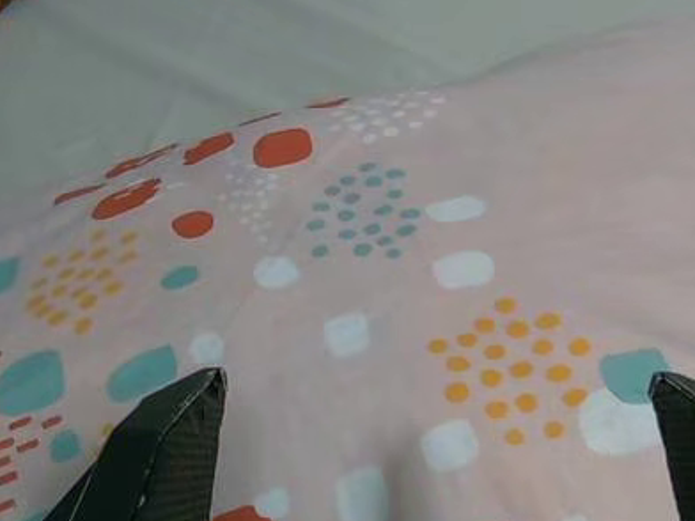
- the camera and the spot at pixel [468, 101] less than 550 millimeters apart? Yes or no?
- yes
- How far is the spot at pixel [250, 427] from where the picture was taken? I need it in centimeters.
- 25.1 centimeters
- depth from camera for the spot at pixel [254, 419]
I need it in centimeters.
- 25.3 centimeters
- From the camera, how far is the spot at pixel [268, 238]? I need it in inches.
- 11.9 inches
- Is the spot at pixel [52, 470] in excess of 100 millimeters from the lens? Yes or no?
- yes
